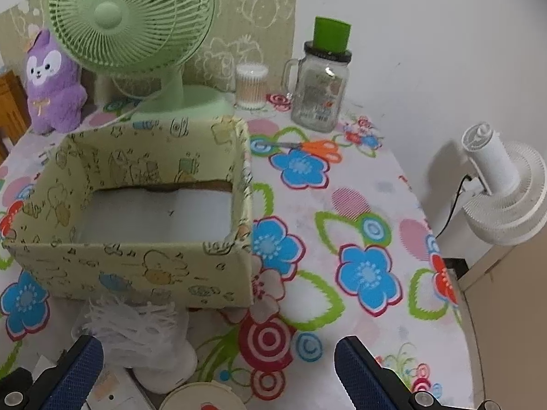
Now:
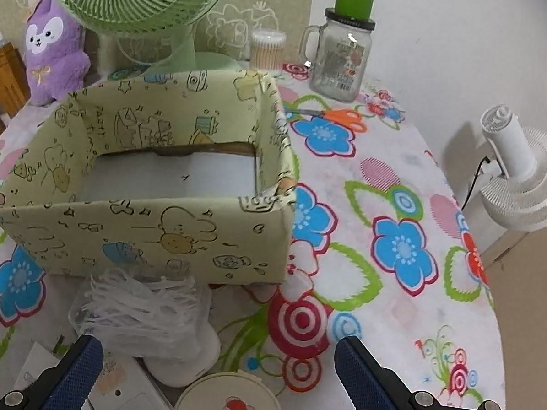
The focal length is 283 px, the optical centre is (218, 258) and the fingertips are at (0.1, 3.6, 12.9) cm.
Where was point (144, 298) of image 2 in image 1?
[133, 320]
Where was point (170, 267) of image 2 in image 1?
[155, 294]
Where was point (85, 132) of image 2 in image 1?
[83, 170]
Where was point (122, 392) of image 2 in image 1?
[114, 397]
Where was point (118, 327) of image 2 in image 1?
[112, 344]
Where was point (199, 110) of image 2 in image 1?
[182, 152]
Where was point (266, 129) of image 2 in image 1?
[237, 173]
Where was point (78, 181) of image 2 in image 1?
[77, 215]
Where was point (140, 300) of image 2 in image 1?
[130, 321]
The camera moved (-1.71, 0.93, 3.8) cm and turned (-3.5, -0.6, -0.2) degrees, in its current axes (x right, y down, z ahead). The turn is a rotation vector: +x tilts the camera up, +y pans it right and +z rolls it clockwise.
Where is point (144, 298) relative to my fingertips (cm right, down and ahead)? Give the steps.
Same point in image 1: (133, 320)
Lens distortion: small
Corrected for the turn = (133, 320) rotated by (3.5, 0.6, 0.2) degrees = (137, 302)
Parallax in x = 137 - 144 = -7 px, too small to triangulate
Depth: about 17.3 cm
Right of the camera: about -4.7 cm
Down from the camera: about 2.5 cm
From the fingertips = (right, down, depth) - fingertips = (-4.7, 2.5, 17.3) - (0.1, 3.6, 12.9) = (-4.8, -1.1, 4.4) cm
Is that point where the fingertips would close? no
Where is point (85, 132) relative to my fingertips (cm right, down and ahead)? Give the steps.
Same point in image 1: (83, 170)
Lens distortion: too large to triangulate
Depth: about 24.4 cm
Right of the camera: about -13.5 cm
Down from the camera: about -12.9 cm
From the fingertips = (right, down, depth) - fingertips = (-13.5, -12.9, 24.4) - (0.1, 3.6, 12.9) = (-13.6, -16.5, 11.5) cm
Is that point where the fingertips would close? no
